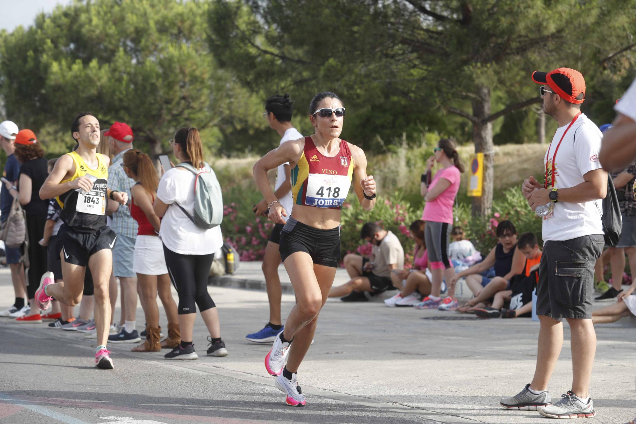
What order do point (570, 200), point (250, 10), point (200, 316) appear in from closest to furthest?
point (570, 200) → point (200, 316) → point (250, 10)

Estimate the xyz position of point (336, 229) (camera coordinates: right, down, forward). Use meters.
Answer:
(0.13, 0.12, 10.96)

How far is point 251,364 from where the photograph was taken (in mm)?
13930

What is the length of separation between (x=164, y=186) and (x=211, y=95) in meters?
64.7

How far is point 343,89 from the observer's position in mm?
33375

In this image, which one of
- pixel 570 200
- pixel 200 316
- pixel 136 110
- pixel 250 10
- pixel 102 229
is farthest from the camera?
pixel 136 110

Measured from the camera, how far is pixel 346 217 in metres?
35.8

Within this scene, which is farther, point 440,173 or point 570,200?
point 440,173

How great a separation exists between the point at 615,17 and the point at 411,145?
98.9 feet

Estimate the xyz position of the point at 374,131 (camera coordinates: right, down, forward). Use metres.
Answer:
(2.46, -3.50, 70.06)

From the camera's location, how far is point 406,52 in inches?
1395

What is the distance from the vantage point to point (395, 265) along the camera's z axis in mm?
23703

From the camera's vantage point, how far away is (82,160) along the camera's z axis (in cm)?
1416

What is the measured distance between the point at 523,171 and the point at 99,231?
135 ft

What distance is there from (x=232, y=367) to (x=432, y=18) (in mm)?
23060

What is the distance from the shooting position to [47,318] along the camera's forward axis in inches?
782

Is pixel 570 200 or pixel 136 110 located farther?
pixel 136 110

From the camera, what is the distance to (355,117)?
69250mm

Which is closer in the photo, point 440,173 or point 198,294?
point 198,294

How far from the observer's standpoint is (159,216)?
14266mm

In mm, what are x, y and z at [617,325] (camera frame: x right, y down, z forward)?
(3329, 1259, 17953)

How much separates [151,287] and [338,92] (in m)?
18.9

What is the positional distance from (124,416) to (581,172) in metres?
3.20
